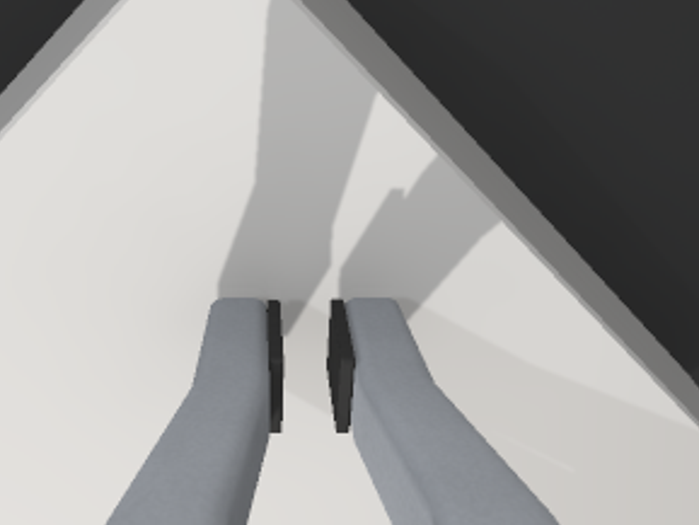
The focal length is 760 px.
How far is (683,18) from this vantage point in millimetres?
187

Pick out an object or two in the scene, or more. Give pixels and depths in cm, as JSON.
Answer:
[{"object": "box", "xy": [90, 327], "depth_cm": 13.2}]

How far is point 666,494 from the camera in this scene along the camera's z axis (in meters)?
0.177

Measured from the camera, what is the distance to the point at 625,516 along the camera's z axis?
18.0 cm

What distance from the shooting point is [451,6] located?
0.177 metres

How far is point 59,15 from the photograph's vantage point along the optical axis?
163 mm

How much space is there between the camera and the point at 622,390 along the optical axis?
0.517 feet
